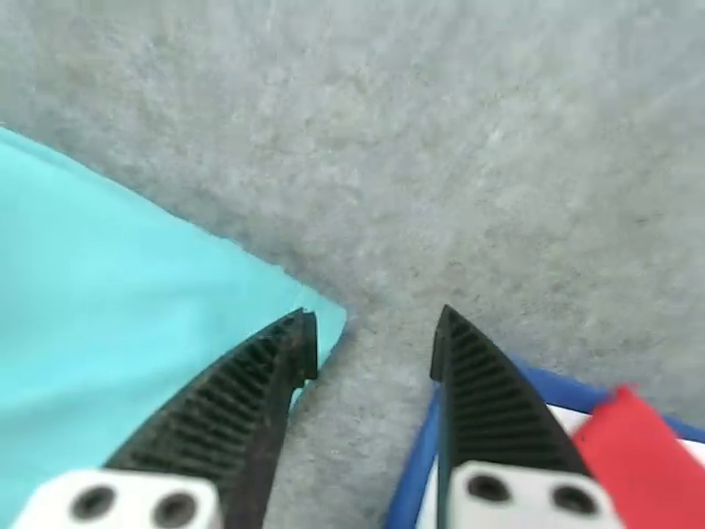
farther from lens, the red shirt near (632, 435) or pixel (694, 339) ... pixel (694, 339)
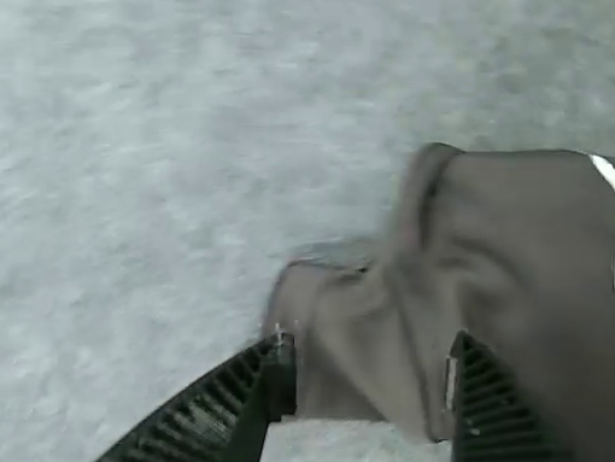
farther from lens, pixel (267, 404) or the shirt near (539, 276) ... the shirt near (539, 276)
